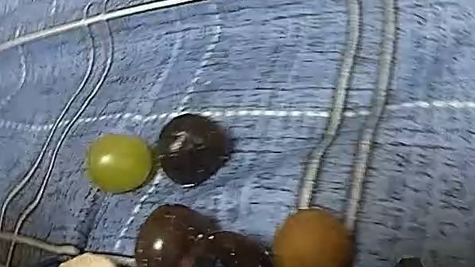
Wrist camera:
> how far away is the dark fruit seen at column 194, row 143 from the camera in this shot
Roughly 172 mm from the viewpoint.
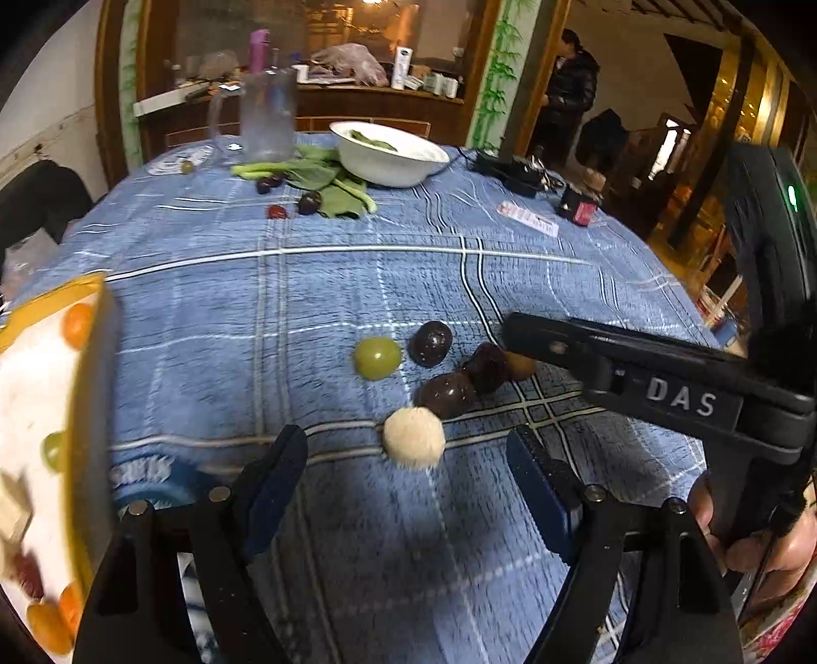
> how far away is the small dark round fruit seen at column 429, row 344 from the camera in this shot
Roughly 178 mm from the viewpoint.
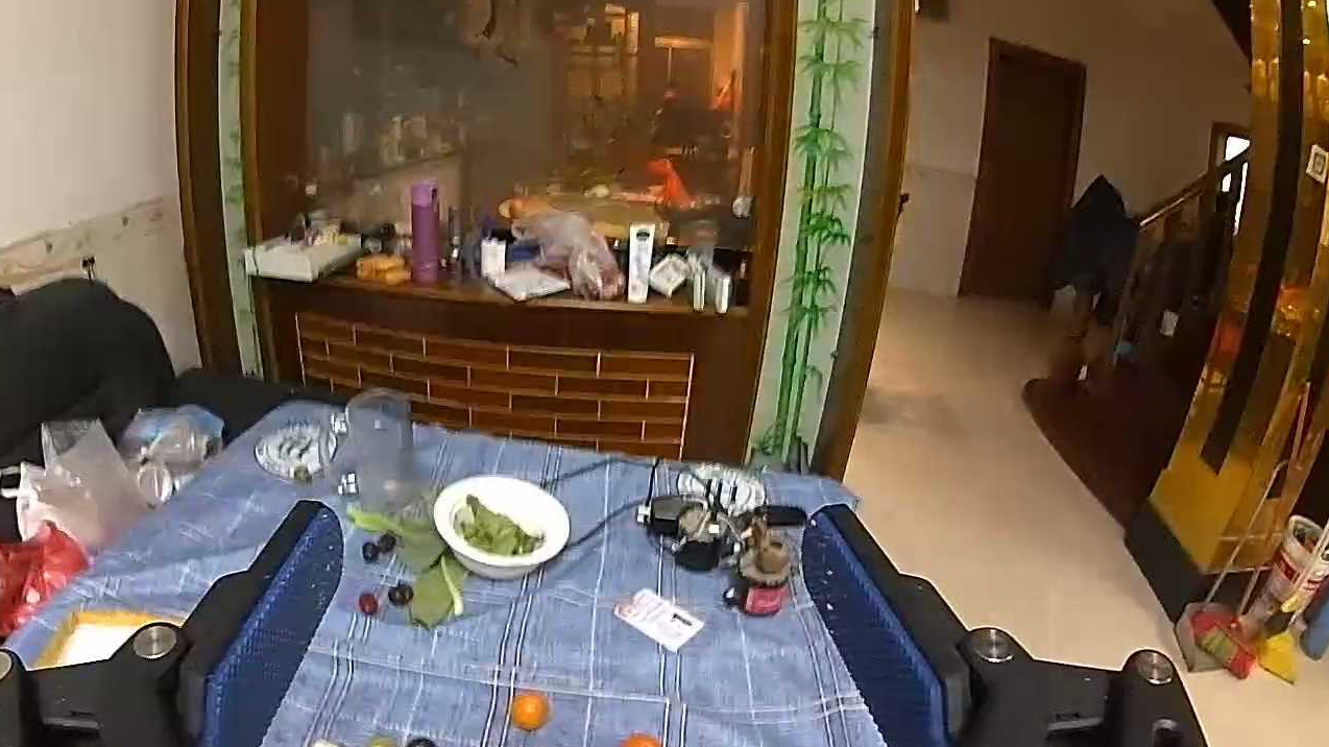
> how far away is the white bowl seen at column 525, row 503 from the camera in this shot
Roughly 744 mm from the viewpoint.
